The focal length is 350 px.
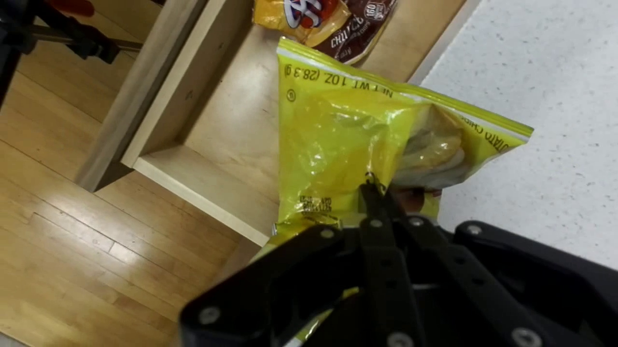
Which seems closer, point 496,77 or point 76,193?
point 496,77

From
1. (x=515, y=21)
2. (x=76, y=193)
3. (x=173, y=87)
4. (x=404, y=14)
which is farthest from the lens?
(x=76, y=193)

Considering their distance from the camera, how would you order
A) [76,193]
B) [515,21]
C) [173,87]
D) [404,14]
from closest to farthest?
[515,21]
[173,87]
[404,14]
[76,193]

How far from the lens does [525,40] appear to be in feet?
0.761

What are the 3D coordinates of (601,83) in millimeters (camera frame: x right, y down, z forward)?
(196, -61, 240)

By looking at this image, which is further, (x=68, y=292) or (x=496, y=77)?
(x=68, y=292)

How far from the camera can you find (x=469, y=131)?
15.3cm

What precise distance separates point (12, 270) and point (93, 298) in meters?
0.312

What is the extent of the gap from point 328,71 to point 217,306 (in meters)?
0.109

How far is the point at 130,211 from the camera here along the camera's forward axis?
4.138 ft

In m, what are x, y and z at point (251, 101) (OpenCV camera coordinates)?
(-0.068, -0.082, 0.402)

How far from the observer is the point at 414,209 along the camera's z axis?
0.173 m

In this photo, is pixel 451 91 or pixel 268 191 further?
pixel 268 191

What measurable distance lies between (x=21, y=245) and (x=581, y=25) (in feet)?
5.518

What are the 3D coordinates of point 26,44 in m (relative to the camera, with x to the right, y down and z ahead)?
(-0.242, -0.110, 0.302)

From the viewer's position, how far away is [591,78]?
0.783 feet

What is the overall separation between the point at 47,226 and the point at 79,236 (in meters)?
0.118

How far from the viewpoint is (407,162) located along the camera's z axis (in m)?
0.161

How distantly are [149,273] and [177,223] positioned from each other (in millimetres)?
242

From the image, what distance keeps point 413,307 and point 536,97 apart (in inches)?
8.84

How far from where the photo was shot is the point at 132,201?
49.22 inches

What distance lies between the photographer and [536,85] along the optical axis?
240 mm

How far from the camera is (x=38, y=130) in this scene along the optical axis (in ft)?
3.876
